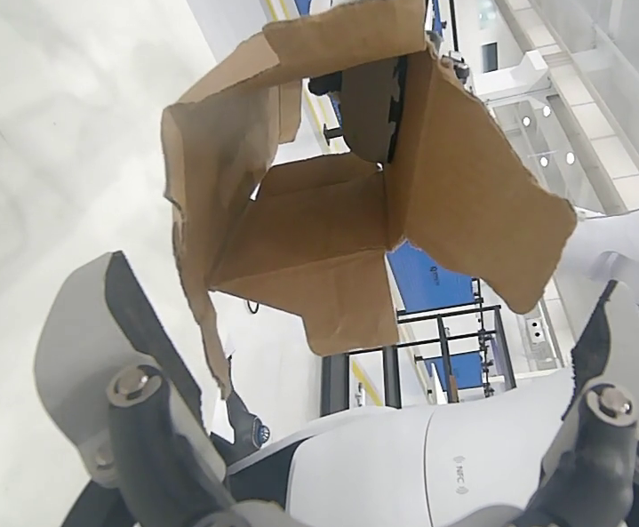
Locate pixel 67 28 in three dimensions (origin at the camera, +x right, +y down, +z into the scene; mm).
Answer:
(-194, -181, 345)

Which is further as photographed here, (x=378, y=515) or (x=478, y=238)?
(x=378, y=515)

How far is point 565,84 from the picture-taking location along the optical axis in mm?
5291

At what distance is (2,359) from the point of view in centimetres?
26.0

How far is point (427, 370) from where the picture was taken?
12.993 ft

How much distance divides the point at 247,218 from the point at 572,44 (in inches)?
272.01

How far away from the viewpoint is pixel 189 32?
52.9cm

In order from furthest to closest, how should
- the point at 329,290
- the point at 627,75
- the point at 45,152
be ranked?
the point at 627,75
the point at 45,152
the point at 329,290

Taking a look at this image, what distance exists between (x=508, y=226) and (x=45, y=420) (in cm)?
29.6

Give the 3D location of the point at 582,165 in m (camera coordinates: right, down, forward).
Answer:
(3.429, -1.289, 5.123)

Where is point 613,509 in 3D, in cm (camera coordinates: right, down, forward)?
(4.4, 3.8, 5.8)

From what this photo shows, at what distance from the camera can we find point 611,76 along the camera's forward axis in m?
4.73

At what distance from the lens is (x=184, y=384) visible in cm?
9.6

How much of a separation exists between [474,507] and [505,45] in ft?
22.34

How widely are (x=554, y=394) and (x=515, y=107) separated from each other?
21.301 ft

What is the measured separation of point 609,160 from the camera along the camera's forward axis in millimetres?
4673

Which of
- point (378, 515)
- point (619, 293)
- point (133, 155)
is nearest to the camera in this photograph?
point (619, 293)

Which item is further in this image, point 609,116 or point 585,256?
point 609,116

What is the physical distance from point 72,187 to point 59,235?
0.04 metres

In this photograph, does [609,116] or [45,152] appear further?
[609,116]

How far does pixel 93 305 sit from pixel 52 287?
0.789ft

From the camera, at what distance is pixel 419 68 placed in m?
0.13

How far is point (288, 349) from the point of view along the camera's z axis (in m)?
2.15
